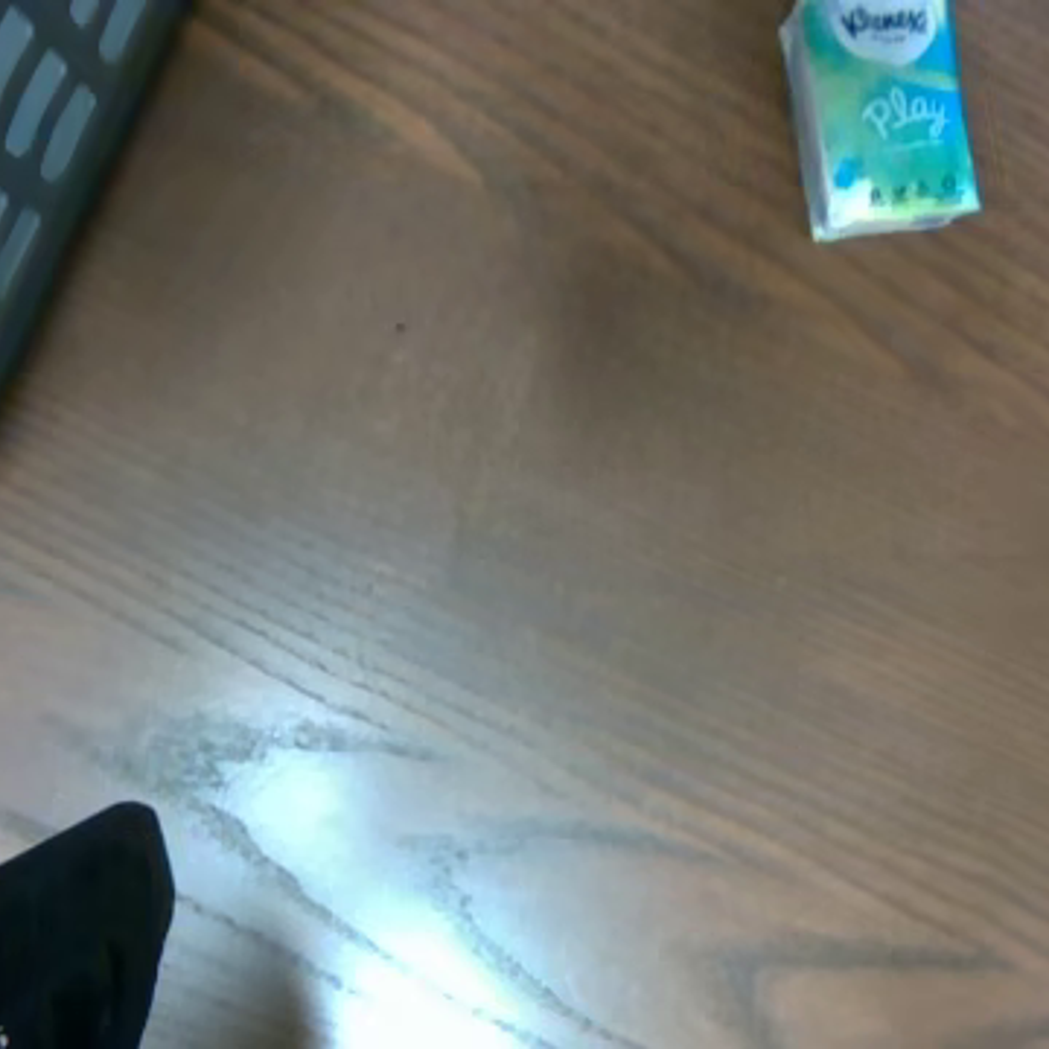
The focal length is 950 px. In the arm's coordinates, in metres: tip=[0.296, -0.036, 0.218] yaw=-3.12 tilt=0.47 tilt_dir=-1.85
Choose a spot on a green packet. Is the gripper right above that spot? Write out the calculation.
Green packet: pixel (887, 161)
Spot straight below the gripper: (515, 618)
Gap right in the picture ≈ 0.114 m
Gap up in the picture ≈ 0.148 m
Picture right, in the arm's axes = (cos(yaw), sin(yaw)) = (cos(-3.12), sin(-3.12)) = (-1.000, -0.022)
Picture up, in the arm's axes = (-sin(yaw), cos(yaw)) = (0.022, -1.000)
Move = gap right × picture right + gap up × picture up = 0.114 × (-1.000, -0.022) + 0.148 × (0.022, -1.000) = (-0.111, -0.151) m
Goal = tip + move = (0.296, -0.036) + (-0.111, -0.151) = (0.185, -0.187) m
Distance to move = √((-0.111)² + (-0.151)²) = 0.187 m
Lined up (within 0.02 m)? 0.187 ≥ 0.02, so no
